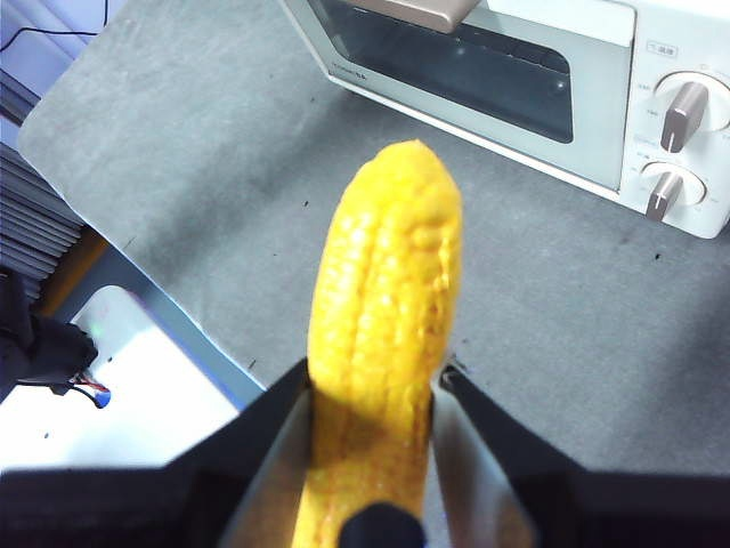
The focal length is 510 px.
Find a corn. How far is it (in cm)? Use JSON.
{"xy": [386, 290], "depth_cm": 10.8}
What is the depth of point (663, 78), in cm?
23.8
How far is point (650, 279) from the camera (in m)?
0.366
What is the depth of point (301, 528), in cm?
11.5
